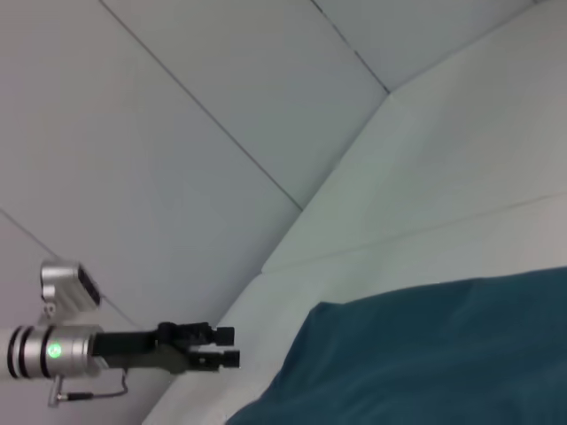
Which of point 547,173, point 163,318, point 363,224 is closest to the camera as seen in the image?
point 547,173

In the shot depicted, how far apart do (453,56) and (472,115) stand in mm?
403

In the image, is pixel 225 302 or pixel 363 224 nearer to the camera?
pixel 363 224

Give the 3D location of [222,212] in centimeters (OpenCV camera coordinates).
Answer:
(-13.2, -0.7, 106.6)

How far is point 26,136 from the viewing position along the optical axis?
918 millimetres

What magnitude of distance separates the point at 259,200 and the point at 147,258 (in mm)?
258

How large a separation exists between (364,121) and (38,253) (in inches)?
29.82

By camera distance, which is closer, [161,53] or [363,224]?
[363,224]

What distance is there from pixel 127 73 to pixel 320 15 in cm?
48.8

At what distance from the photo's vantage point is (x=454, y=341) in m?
0.401

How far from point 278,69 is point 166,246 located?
18.32 inches

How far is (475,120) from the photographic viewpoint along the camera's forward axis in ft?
2.614

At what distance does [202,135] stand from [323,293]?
0.484 m

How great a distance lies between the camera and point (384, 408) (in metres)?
0.442

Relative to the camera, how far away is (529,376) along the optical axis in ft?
1.130

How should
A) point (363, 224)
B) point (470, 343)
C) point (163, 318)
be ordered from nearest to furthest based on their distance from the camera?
1. point (470, 343)
2. point (363, 224)
3. point (163, 318)

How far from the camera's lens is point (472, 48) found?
1107 mm

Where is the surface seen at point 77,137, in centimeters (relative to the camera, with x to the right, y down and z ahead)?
(-37.4, -13.7, 95.6)

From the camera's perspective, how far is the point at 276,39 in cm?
119.1

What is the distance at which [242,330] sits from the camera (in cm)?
86.5

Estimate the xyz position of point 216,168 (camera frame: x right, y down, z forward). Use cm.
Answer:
(-14.5, -9.4, 107.4)

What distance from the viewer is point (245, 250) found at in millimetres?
1075

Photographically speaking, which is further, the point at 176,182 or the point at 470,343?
the point at 176,182
